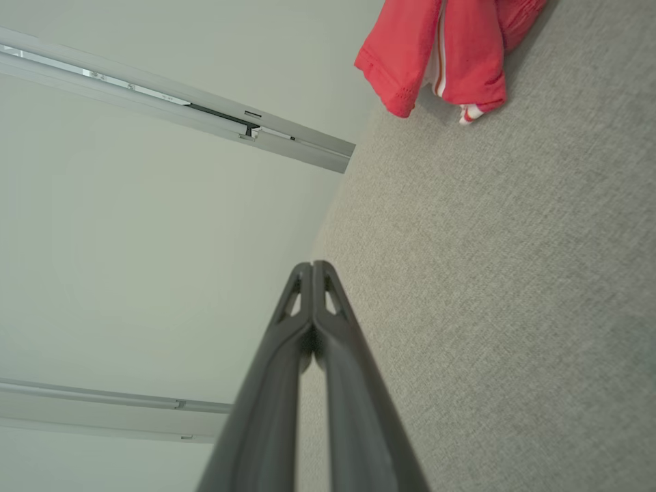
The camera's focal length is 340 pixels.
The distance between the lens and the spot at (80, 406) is 102.9 cm.
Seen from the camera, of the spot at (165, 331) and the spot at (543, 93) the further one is the spot at (165, 331).
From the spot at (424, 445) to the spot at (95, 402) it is 123.3 cm.
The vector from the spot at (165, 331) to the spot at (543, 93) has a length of 104.4 cm.
